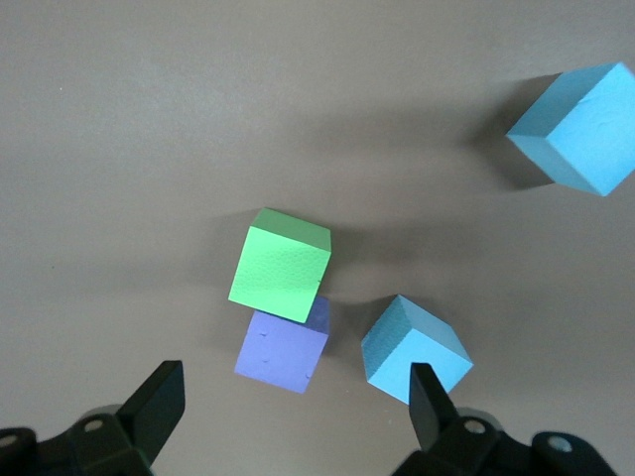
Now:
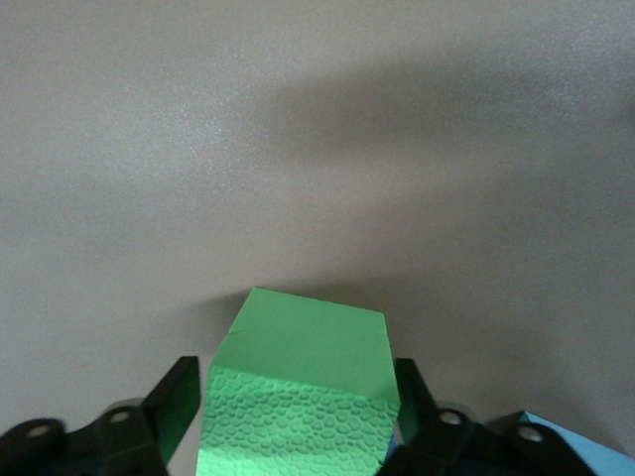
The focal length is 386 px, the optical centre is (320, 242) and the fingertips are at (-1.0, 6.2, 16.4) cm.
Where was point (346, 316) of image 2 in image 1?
[311, 227]
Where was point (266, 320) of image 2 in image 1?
[273, 218]
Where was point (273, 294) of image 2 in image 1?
[274, 211]
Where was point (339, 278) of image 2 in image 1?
[310, 209]
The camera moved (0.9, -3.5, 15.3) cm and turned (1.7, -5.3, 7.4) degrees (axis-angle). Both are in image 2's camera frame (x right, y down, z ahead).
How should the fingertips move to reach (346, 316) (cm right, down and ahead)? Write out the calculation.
In image 1: (311, 227)
Lens distortion: small
Without the rotation = (311, 227) rotated by (-1.7, 5.3, -7.4) degrees = (346, 237)
Disparity in y = 237 - 316 = -79 px
Pixels from centre = 237 - 242 = -5 px
Depth = (focal length * move down - pixels from centre * move ahead) / disparity = (386 * (-3.5) - (-5) * 15.3) / (-79) = (-1351 - (-76.5)) / (-79) = -1274.5 / (-79) = 16.1 cm
Right of the camera = (x - centre x) * depth / focal length = (346 - 320) * 16.1 / 386 = 1.1 cm
Down from the camera = (y - centre y) * depth / focal length = (316 - 242) * 16.1 / 386 = 3.1 cm
Offset = (right, down, depth) - fingertips = (1.1, 3.1, 16.1) - (-1.0, 6.2, 16.4) = (2.1, -3.1, -0.3) cm
Between the fingers? no
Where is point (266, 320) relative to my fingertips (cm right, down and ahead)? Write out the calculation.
In image 1: (273, 218)
Lens distortion: small
Without the rotation = (273, 218) rotated by (-1.7, 5.3, -7.4) degrees = (307, 233)
Disparity in y = 233 - 320 = -87 px
Pixels from centre = 233 - 242 = -9 px
Depth = (focal length * move down - pixels from centre * move ahead) / disparity = (386 * (-3.5) - (-9) * 15.3) / (-87) = (-1351 - (-137.7)) / (-87) = -1213.3 / (-87) = 13.9 cm
Right of the camera = (x - centre x) * depth / focal length = (266 - 320) * 13.9 / 386 = -1.9 cm
Down from the camera = (y - centre y) * depth / focal length = (320 - 242) * 13.9 / 386 = 2.8 cm
Offset = (right, down, depth) - fingertips = (-1.9, 2.8, 13.9) - (-1.0, 6.2, 16.4) = (-0.9, -3.4, -2.5) cm
Between the fingers? no
